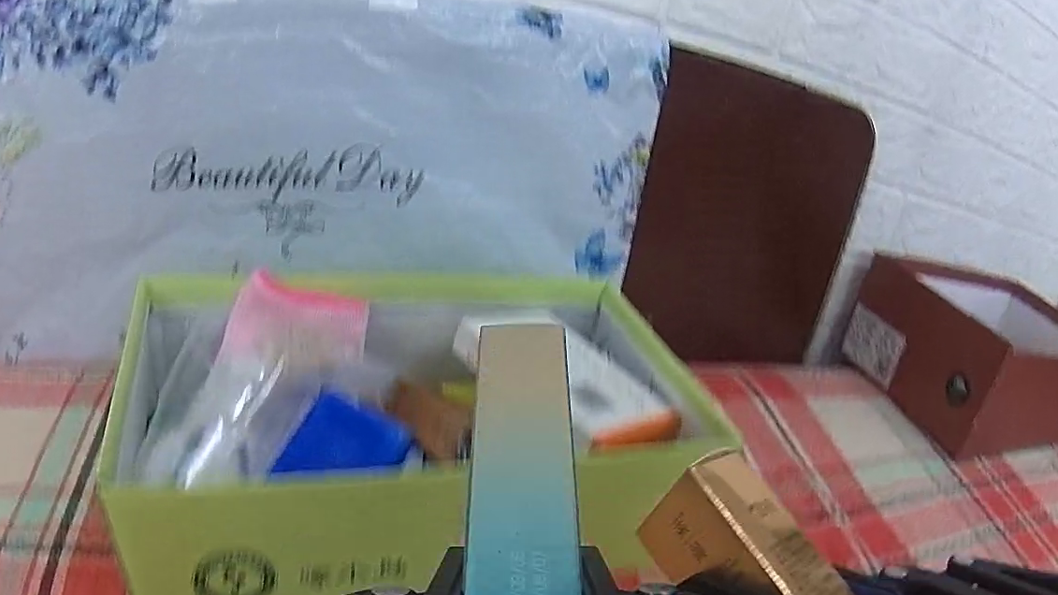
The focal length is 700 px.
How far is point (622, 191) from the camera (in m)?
0.457
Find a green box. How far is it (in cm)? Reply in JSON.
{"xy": [348, 509], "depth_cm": 24.8}
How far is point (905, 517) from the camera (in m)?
0.420
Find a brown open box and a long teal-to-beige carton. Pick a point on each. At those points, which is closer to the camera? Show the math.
Brown open box: at (993, 359), depth ≈ 44.4 cm
Long teal-to-beige carton: at (521, 471), depth ≈ 13.1 cm
Comparison: 13.1 < 44.4
Closer to the camera: long teal-to-beige carton
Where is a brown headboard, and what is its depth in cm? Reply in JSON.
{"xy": [750, 210], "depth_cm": 49.4}
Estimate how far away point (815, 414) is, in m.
0.502
